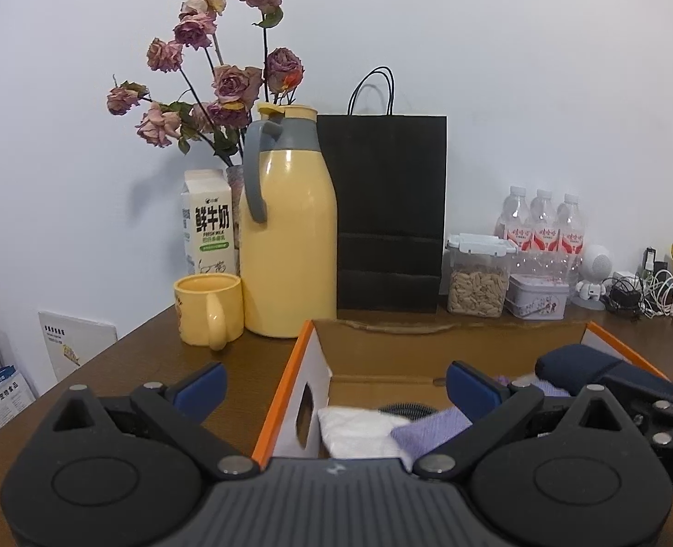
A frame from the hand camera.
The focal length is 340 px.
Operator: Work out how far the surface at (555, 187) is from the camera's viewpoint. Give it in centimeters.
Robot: Approximately 60.1 cm
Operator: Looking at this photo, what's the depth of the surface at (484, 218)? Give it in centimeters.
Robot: Approximately 64.1 cm
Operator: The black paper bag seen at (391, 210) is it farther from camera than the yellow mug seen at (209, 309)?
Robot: Yes
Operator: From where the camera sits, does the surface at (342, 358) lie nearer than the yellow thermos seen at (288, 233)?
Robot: Yes
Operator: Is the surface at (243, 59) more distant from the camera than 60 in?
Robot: No
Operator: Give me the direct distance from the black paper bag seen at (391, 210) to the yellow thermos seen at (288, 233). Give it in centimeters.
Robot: Approximately 19.8 cm
